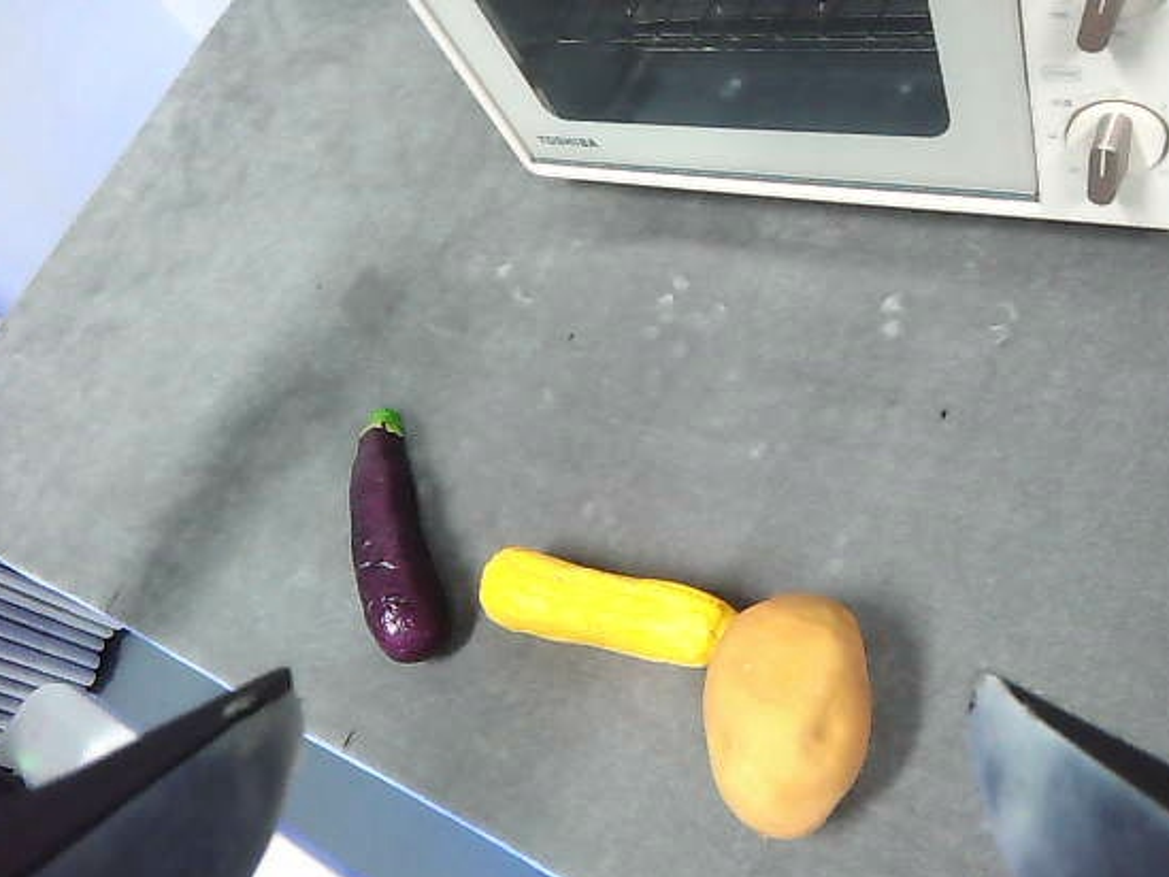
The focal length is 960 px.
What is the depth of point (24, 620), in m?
1.561
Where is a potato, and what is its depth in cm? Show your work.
Position in the image: (784, 697)
Opposite edges: (786, 594), (786, 837)
Size in the image = 837 - 594 = 243 px
Physical size ≈ 9.0 cm
Distance from the camera = focal length * physical size / size in the image = 960 * 9.0 / 243 = 35.6 cm
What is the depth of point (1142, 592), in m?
0.373
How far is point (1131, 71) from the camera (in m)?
0.341
